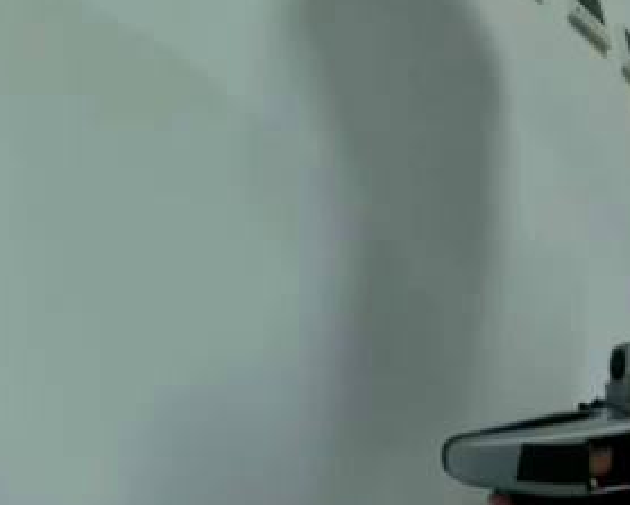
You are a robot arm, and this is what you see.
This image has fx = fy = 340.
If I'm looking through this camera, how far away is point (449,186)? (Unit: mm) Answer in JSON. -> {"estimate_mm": 328}
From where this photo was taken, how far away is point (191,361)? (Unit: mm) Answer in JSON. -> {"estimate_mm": 246}
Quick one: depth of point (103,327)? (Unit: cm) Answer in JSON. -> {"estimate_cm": 22.4}
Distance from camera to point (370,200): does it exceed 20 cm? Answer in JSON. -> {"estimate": true}
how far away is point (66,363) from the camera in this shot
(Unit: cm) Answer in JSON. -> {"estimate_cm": 21.1}
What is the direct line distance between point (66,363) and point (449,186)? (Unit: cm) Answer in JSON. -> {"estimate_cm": 36.4}
